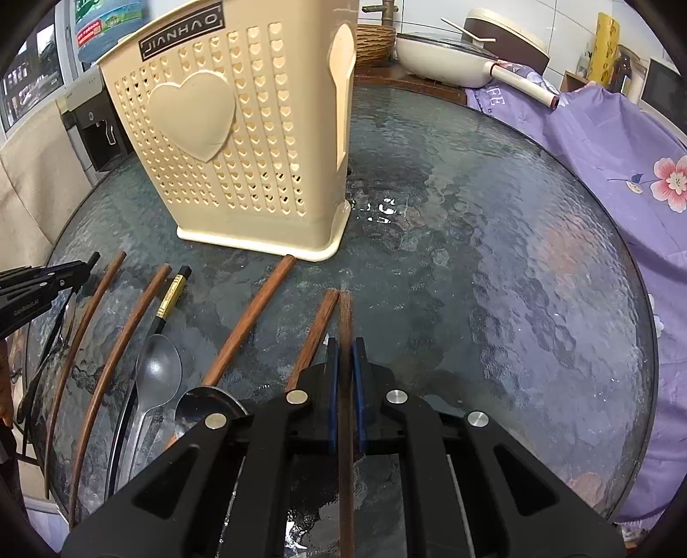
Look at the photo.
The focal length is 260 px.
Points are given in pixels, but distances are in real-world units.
What's the as-the-crow-flies distance from the spot at (370, 143) to the spot at (197, 379)?
A straight line from the spot at (370, 143) to the spot at (197, 379) would be 27.9cm long.

What's the as-the-crow-flies distance from the spot at (272, 169) to the spot at (299, 69)?
A straight line from the spot at (272, 169) to the spot at (299, 69) would be 5.4cm long.

What's the as-the-crow-flies distance from the spot at (486, 247) to the spot at (443, 367)?
A straight line from the spot at (486, 247) to the spot at (443, 367) would be 10.3cm long.

Which one's further back, the spot at (299, 69) or the spot at (443, 367)?
Out of the spot at (299, 69) and the spot at (443, 367), the one further from the camera is the spot at (443, 367).

Estimate the distance from the camera to the spot at (272, 169).
The picture puts the spot at (272, 169) at a depth of 11.9cm.

How much farther than the spot at (486, 247) is the spot at (370, 143) from the camera?
Relative to the spot at (486, 247), the spot at (370, 143) is further back by 9.3cm.

